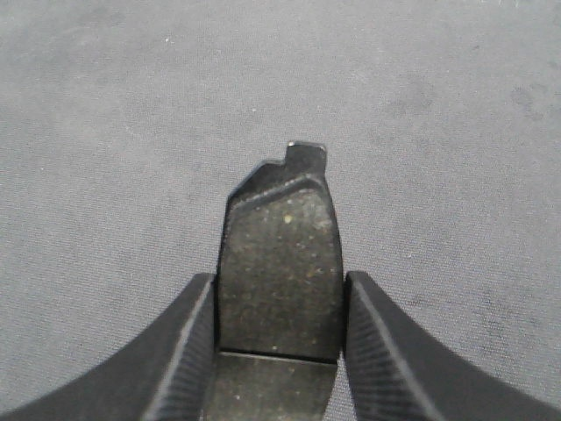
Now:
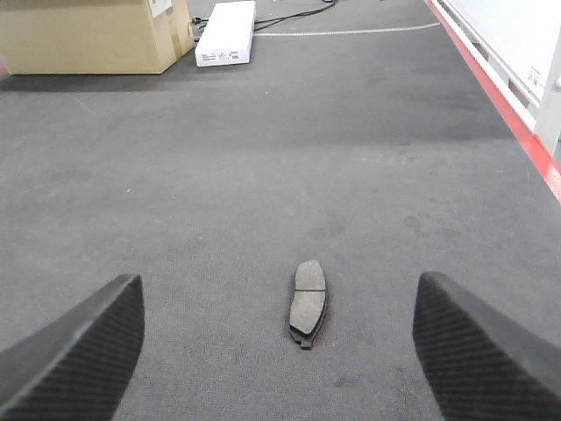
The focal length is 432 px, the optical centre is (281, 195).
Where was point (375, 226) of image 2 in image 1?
[472, 101]
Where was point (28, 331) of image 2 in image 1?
[78, 214]
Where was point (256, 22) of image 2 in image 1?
out of view
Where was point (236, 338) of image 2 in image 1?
hidden
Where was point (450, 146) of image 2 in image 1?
out of view
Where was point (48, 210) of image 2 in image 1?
[80, 63]
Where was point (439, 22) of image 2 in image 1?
out of view
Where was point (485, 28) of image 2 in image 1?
out of view
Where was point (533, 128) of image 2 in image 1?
out of view
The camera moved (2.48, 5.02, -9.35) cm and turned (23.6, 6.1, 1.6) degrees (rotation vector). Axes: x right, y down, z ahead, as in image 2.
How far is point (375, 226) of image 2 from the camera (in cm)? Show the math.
In image 1: (472, 101)
Lens distortion: small
Corrected for the turn = (472, 101) rotated by (-23.6, -6.1, -1.6) degrees = (418, 277)
Disparity in y = 277 − 226 = 51 px
Pixels from centre = 277 − 195 = 82 px
Depth = (focal length × move down − pixels from centre × move ahead) ÷ disparity = (432 × 5.02 − 82 × (-9.35)) ÷ 51 = (2168.64 − (-766.7)) ÷ 51 = 2935.34 ÷ 51 = 57.6 cm
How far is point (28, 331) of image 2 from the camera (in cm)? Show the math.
In image 1: (78, 214)
Lens distortion: small
Corrected for the turn = (78, 214) rotated by (-23.6, -6.1, -1.6) degrees = (-8, 423)
Disparity in y = 423 − 331 = 92 px
Pixels from centre = 423 − 195 = 228 px
Depth = (focal length × move down − pixels from centre × move ahead) ÷ disparity = (432 × 5.02 − 228 × (-9.35)) ÷ 92 = (2168.64 − (-2131.8)) ÷ 92 = 4300.44 ÷ 92 = 46.7 cm
